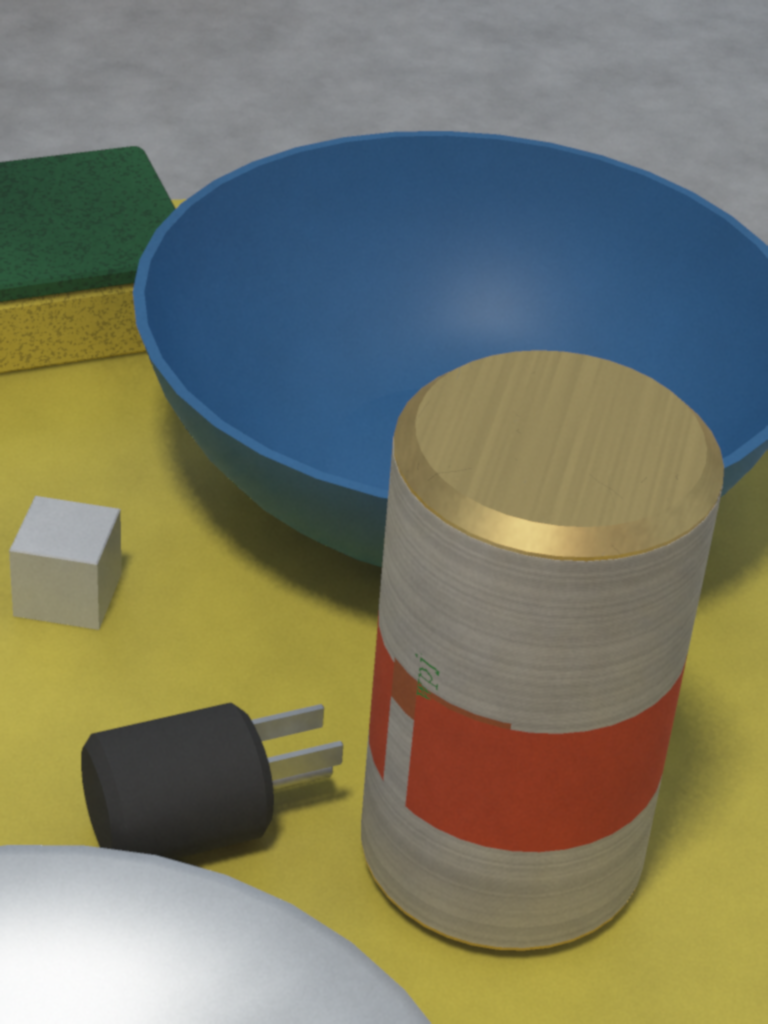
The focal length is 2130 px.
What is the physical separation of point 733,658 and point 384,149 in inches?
7.52

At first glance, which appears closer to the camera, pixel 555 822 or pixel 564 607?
pixel 564 607

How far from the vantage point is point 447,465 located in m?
0.41

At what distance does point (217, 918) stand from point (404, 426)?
0.380ft

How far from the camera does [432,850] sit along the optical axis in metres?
0.46

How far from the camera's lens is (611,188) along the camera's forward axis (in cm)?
63.4

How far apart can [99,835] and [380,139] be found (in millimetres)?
247

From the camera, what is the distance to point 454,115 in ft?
7.24

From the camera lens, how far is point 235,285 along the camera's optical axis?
616mm

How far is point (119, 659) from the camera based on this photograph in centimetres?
54.0

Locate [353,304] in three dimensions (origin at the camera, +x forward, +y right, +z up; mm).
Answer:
(640, -9, 62)

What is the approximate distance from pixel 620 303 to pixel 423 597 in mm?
237

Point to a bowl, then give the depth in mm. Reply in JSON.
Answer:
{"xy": [426, 290], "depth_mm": 646}

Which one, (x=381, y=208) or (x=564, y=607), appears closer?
(x=564, y=607)

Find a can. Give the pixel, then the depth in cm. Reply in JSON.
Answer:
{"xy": [531, 642], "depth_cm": 41.3}

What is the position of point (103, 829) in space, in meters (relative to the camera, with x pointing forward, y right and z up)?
(0.478, -0.063, -0.071)

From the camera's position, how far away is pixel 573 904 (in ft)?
1.52

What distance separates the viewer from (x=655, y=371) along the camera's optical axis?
0.62 metres

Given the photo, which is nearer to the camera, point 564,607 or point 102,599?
point 564,607
